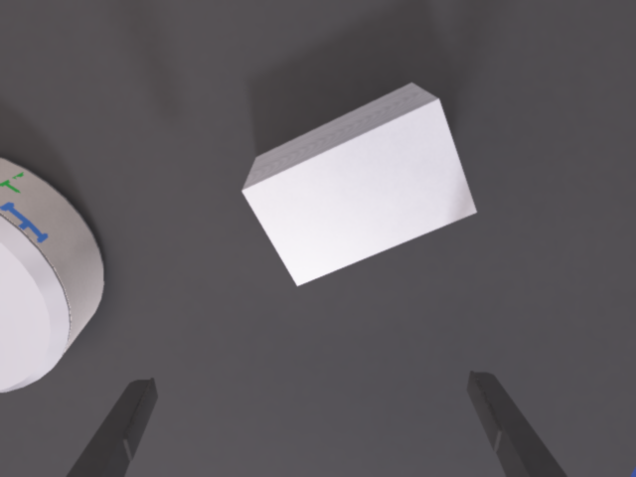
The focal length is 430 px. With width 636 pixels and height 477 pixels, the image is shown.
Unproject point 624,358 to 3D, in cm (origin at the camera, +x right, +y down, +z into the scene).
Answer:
(13.8, 5.4, 19.4)

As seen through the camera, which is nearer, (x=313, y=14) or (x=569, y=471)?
(x=313, y=14)

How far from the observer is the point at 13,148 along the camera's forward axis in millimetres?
149

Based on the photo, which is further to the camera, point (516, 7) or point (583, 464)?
point (583, 464)

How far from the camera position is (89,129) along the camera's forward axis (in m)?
0.146

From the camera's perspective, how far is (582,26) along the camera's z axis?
133 millimetres

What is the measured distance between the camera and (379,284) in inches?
6.89

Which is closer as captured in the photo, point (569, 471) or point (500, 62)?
point (500, 62)

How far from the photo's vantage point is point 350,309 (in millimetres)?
180

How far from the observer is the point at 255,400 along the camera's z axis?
0.203m

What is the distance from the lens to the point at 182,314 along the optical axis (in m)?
0.181

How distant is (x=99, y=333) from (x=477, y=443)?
0.189m

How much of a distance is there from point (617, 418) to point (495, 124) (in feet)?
0.547

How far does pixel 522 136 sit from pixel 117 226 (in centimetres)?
15.0

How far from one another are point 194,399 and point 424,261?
125mm

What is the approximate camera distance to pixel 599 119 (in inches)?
5.76

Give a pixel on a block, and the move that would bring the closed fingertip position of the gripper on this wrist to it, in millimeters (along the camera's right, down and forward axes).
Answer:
(360, 184), offset (13, -51, 14)

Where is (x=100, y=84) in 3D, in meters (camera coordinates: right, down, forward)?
(-0.070, -0.050, 0.140)
